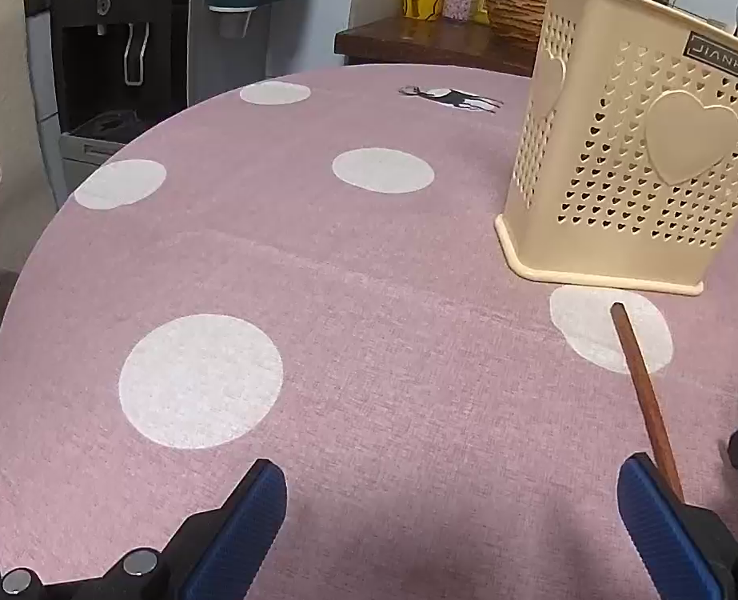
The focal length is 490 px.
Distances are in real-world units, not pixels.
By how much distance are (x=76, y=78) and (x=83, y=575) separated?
2.868 ft

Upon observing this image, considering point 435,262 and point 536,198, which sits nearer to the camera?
point 536,198

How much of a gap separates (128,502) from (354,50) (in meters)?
0.76

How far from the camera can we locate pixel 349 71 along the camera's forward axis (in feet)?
1.71

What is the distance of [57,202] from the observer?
0.85 meters

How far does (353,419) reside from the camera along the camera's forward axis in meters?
0.18

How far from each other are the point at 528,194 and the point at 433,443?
0.448 ft

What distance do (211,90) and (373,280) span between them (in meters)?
0.67

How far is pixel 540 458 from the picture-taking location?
16.7cm

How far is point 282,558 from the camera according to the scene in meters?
0.14

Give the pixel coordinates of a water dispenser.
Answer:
(129, 32)

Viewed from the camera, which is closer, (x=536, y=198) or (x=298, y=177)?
(x=536, y=198)

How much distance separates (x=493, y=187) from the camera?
32.6 cm

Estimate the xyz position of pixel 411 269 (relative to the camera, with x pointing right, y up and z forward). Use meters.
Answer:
(0.021, 0.016, 0.247)

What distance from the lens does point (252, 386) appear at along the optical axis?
0.19m

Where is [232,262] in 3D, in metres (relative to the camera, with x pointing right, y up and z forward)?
(-0.070, 0.019, 0.243)

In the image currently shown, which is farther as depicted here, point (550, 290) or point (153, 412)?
point (550, 290)

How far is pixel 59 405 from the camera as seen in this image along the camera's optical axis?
0.17 metres
